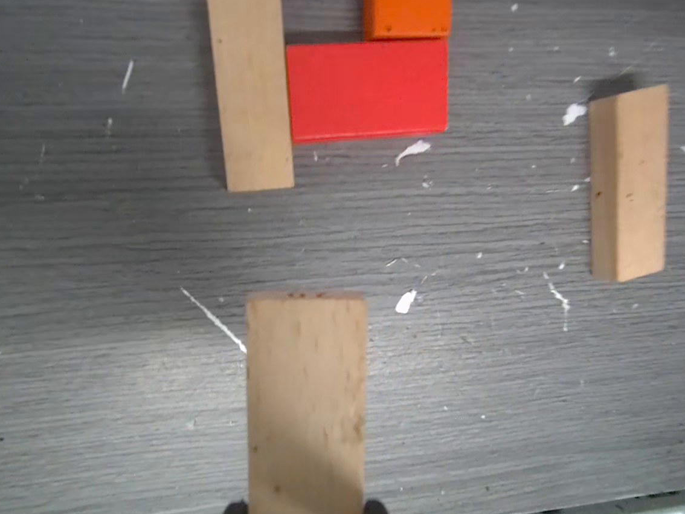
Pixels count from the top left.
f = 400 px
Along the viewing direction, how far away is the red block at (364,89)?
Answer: Roughly 5.8 inches from the viewpoint.
